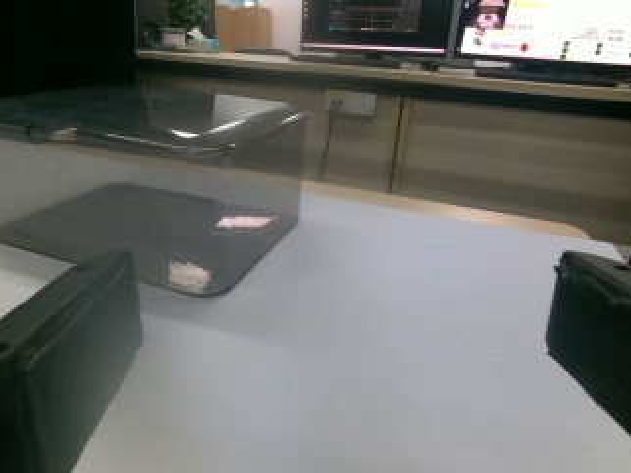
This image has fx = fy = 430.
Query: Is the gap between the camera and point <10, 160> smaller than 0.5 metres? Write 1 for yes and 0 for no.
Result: 1
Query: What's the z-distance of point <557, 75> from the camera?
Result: around 1.5 metres
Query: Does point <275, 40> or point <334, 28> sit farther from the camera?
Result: point <275, 40>
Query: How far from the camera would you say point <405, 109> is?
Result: around 1.5 metres
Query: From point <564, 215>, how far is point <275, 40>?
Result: around 3.7 metres
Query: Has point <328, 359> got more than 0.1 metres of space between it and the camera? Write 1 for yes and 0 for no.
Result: 1
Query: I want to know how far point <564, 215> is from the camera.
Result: around 1.5 metres
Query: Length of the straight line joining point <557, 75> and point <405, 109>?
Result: around 0.5 metres
